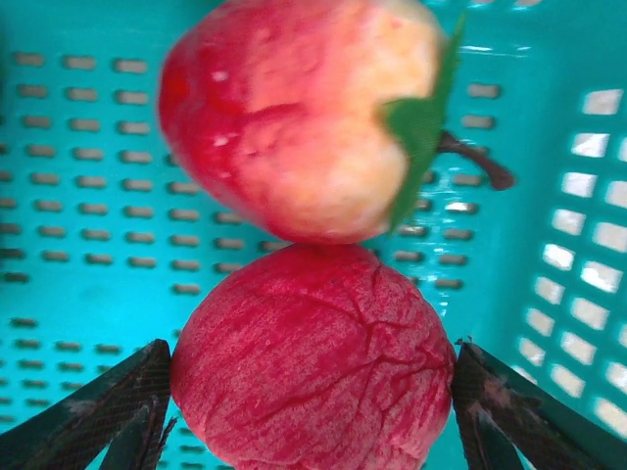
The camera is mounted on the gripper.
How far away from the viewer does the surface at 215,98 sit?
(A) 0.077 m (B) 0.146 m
(A)
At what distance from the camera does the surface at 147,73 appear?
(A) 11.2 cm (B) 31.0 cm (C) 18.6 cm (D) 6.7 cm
(A)
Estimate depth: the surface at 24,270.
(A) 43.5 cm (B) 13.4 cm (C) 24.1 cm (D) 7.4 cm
(B)
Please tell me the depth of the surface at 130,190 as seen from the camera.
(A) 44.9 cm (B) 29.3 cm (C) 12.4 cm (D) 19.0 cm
(C)
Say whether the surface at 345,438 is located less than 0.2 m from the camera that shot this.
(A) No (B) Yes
(B)
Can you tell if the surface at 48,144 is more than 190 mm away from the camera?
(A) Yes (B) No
(B)
